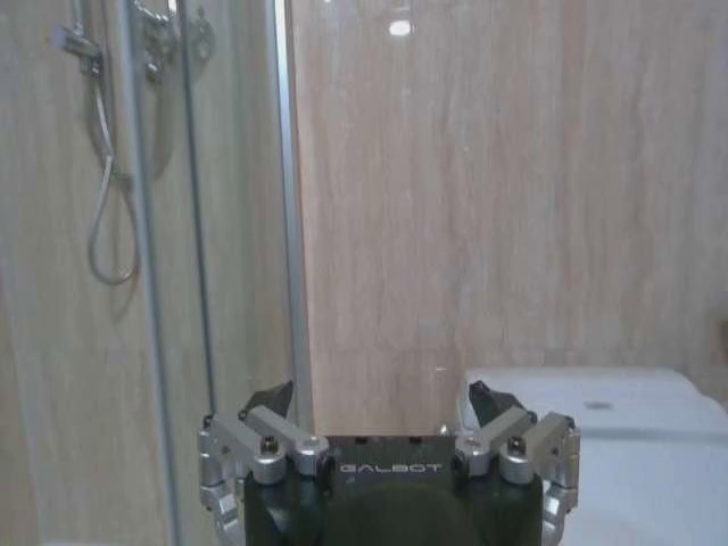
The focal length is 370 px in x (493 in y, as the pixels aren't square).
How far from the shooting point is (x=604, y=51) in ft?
2.583

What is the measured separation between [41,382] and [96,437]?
0.198m

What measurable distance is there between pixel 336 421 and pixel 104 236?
0.723 m

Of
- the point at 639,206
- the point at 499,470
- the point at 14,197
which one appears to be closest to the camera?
the point at 499,470

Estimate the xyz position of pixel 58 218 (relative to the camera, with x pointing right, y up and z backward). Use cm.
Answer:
(-84.2, 12.2, -99.6)

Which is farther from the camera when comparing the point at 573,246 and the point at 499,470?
the point at 573,246

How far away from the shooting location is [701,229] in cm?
80.3

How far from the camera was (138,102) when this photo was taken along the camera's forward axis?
1.554 ft

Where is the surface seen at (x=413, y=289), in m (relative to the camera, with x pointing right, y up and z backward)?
(0.110, -0.019, -0.901)

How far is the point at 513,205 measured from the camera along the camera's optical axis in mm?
846

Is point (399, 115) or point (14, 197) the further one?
point (14, 197)

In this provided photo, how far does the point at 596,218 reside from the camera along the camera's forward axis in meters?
0.827

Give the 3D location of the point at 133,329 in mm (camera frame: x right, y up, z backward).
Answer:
(-638, -103, -999)

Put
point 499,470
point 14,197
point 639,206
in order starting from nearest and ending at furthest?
point 499,470 → point 639,206 → point 14,197

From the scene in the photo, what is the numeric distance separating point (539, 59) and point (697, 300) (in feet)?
1.764

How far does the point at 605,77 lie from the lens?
31.18 inches

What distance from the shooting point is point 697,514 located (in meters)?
0.481

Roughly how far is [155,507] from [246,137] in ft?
2.690

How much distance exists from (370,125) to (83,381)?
0.960 metres

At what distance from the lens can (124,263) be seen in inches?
38.63

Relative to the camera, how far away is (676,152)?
79.1 cm

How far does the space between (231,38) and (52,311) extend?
774mm
